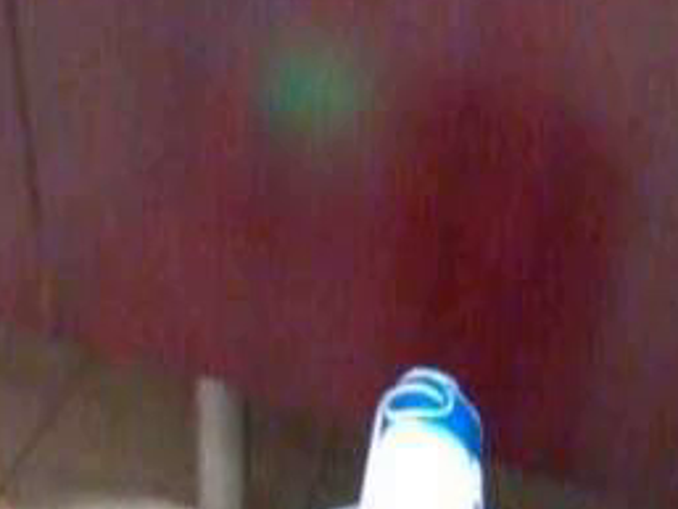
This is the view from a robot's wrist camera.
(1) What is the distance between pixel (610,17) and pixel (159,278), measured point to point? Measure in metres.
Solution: Roughly 0.350 m in a straight line.
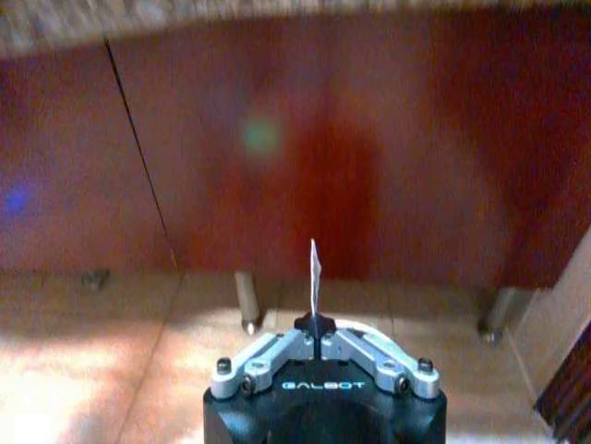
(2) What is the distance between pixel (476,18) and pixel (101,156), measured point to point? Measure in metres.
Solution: Roughly 0.593 m in a straight line.
